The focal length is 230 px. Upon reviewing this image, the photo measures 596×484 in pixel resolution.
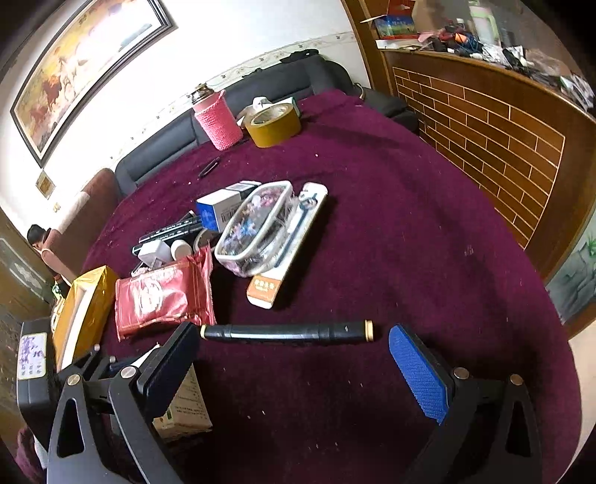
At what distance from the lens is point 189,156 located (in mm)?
597

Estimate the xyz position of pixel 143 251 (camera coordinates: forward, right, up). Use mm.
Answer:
(272, -214, 8)

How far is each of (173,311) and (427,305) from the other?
8.85 inches

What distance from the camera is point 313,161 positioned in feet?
1.031

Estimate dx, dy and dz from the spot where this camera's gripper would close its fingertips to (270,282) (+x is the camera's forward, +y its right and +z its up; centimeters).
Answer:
(5.9, -2.1, 1.5)

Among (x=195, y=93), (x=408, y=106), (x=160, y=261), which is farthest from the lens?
(x=408, y=106)

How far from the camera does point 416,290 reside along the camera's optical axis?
153mm

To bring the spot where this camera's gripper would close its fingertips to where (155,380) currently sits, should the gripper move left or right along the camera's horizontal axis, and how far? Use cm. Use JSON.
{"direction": "left", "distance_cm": 5.2}

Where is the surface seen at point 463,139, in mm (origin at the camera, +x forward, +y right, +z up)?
(603, 640, 445)

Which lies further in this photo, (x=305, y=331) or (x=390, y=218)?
(x=390, y=218)

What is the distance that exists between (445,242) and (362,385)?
133 millimetres

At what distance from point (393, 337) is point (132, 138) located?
207.0 cm

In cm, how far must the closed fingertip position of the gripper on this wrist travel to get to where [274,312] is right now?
6.2

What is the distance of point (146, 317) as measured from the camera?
0.666 feet

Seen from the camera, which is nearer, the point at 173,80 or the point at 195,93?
the point at 195,93

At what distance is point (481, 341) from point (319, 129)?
1.323 ft

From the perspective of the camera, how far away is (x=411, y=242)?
179 mm

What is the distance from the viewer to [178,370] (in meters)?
0.081

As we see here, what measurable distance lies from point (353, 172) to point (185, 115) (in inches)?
59.15

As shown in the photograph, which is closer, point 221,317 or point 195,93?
point 221,317

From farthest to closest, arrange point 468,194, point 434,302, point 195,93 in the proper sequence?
point 195,93 > point 468,194 > point 434,302

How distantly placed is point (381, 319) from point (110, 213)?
1.967m

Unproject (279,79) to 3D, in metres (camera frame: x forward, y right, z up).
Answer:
(1.122, -0.099, 1.118)

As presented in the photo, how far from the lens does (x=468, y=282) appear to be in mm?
137

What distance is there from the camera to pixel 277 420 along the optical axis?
0.131 meters

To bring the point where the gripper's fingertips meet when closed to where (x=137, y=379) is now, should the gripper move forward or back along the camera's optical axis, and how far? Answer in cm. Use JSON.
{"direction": "back", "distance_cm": 6.8}

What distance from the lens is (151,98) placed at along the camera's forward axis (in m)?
1.133
